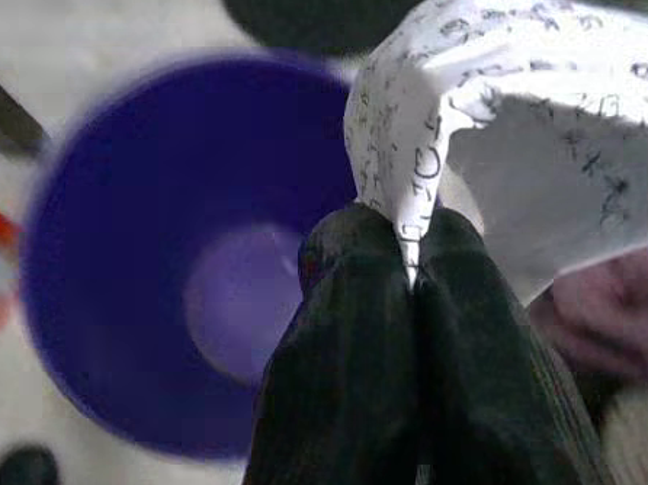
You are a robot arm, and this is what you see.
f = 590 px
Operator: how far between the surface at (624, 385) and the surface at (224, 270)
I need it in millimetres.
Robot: 399 millimetres
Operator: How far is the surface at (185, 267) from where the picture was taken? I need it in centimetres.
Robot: 61.3 centimetres
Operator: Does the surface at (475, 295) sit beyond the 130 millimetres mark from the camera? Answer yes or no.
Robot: no
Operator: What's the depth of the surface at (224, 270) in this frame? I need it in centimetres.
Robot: 64.6 centimetres
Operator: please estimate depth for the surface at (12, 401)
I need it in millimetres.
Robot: 629 millimetres
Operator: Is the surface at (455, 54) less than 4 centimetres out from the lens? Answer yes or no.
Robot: no
